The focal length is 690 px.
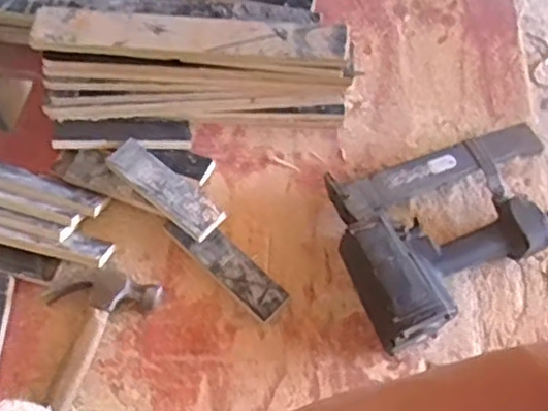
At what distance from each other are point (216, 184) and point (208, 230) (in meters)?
0.100

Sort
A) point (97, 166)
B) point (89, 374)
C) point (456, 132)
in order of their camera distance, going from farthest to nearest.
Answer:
point (456, 132)
point (97, 166)
point (89, 374)

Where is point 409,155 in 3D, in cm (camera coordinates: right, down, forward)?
(18.7, -6.9, 95.6)

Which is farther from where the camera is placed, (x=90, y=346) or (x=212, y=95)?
(x=212, y=95)

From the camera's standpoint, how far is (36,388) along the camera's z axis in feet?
2.612

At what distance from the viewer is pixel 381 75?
1.020 m

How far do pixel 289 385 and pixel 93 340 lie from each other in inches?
9.36

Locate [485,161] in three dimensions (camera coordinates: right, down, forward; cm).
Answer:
(27.8, -5.8, 91.0)

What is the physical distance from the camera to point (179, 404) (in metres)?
0.792

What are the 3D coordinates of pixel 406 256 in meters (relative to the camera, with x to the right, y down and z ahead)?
(0.154, 0.060, 0.806)

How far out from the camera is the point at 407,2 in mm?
1086

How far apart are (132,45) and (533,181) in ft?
1.855

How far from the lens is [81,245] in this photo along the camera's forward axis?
0.845m

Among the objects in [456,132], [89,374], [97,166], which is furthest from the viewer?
[456,132]

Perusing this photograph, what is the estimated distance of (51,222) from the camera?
0.845m

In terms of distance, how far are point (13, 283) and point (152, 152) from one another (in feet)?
0.786

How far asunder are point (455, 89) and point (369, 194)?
0.253 meters

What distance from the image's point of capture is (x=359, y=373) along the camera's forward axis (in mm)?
816

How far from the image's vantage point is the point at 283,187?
0.930m

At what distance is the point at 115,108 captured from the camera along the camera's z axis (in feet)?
2.993

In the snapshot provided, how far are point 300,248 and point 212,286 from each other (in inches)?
4.89

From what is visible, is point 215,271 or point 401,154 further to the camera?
point 401,154
